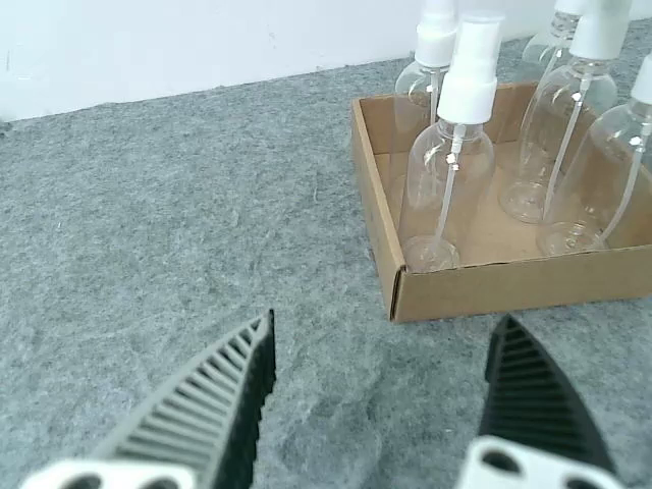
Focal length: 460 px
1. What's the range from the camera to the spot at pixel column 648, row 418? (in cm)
20.6 centimeters.
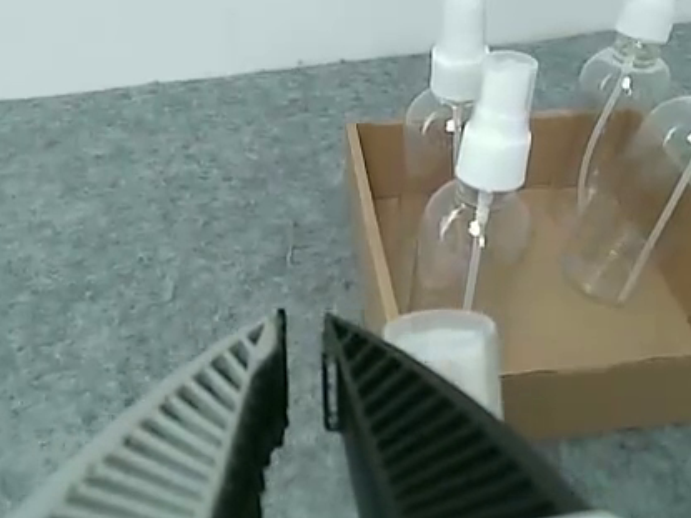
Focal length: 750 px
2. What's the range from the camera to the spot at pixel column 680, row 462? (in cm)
28.2 centimeters.
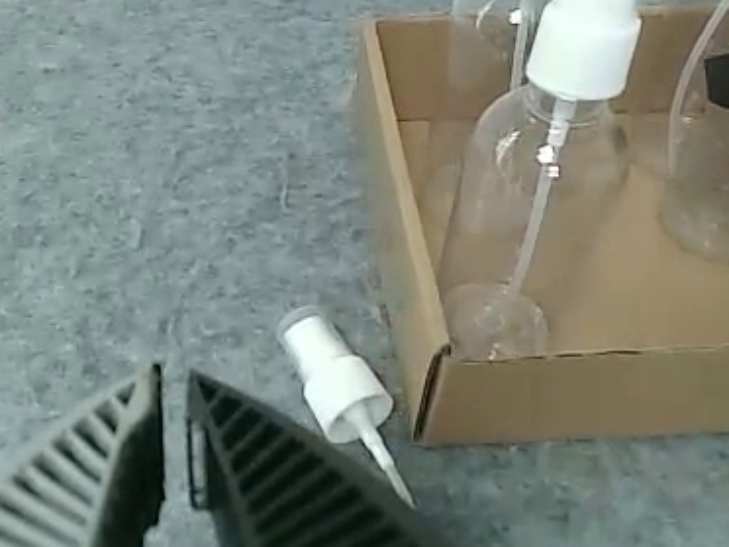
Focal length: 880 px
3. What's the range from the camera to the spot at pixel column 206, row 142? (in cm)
33.9 centimeters.
